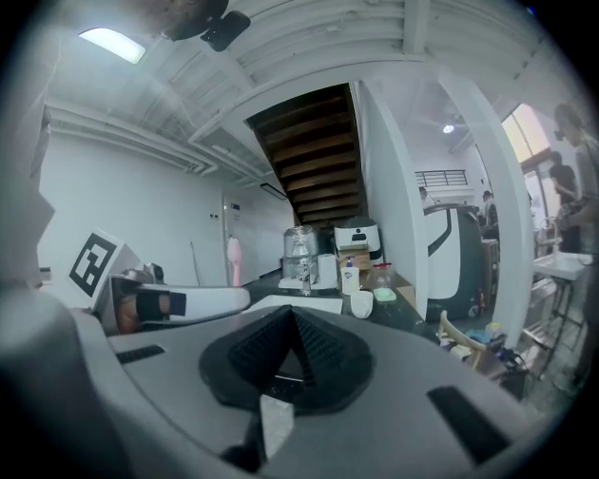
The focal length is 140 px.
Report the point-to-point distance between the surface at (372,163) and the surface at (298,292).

Straight line: 1.77 m.

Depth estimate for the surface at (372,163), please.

Estimated at 1.61 m.

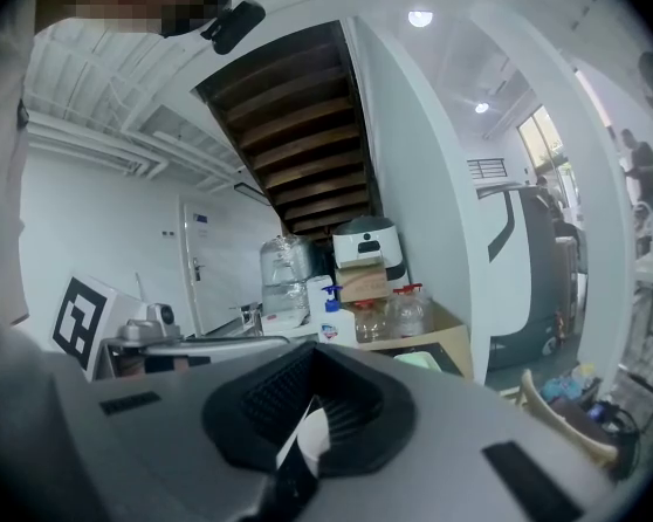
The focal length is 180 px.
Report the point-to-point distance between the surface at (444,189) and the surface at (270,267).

Straight line: 1.39 m.

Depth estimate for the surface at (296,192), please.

Estimated at 2.09 m.

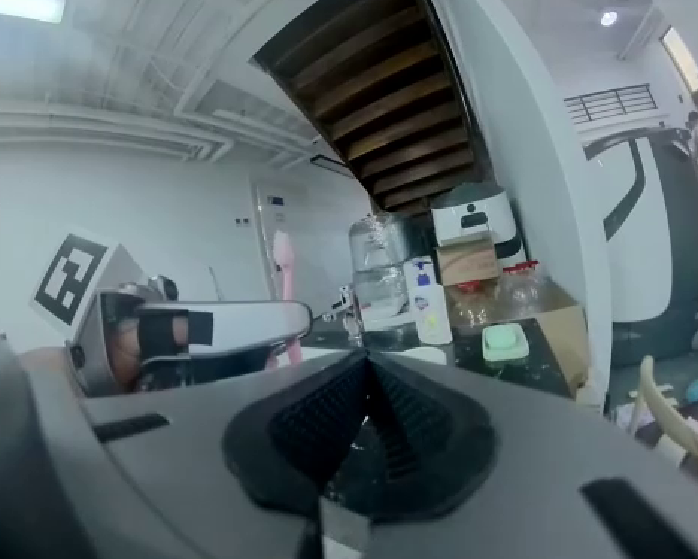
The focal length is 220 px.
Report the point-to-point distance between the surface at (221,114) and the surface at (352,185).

Straight line: 2.88 m.

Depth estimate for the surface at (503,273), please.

Estimated at 0.98 m.

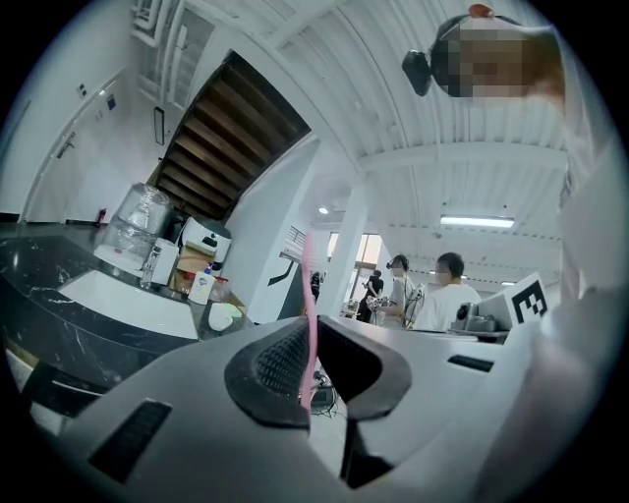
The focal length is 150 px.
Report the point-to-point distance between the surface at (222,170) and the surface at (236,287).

Straight line: 1.60 m.

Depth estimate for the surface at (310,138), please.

Estimated at 1.79 m.

